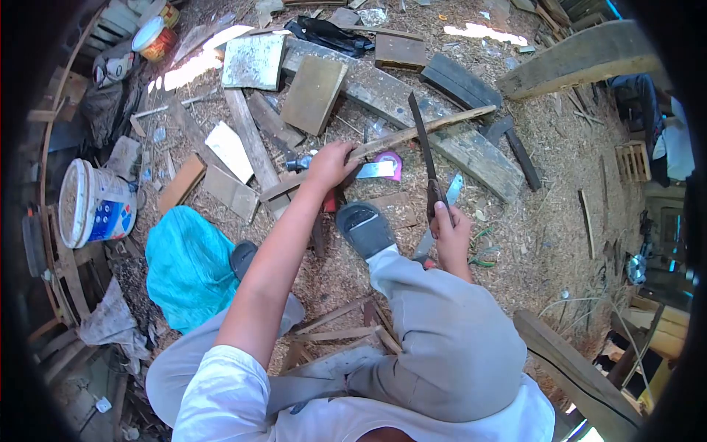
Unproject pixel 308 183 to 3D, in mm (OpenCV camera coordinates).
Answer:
(-96, -89, 438)

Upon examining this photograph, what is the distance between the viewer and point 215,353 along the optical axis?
0.200m

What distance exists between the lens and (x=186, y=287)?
49.6 cm

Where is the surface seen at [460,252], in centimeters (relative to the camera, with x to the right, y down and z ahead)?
(18.9, 4.5, 37.9)

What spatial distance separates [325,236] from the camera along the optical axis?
0.643 metres

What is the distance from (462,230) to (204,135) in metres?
0.793

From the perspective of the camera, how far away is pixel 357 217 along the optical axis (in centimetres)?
59.0

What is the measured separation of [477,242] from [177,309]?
36.38 inches

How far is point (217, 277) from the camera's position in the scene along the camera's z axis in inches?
21.67

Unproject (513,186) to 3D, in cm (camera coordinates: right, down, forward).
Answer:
(49.8, -13.0, 58.4)

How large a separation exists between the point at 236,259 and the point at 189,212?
0.215 meters

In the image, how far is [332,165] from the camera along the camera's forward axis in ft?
1.495

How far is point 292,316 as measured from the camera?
1.804 feet

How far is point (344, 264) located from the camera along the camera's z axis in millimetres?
651

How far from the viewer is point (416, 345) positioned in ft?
0.690
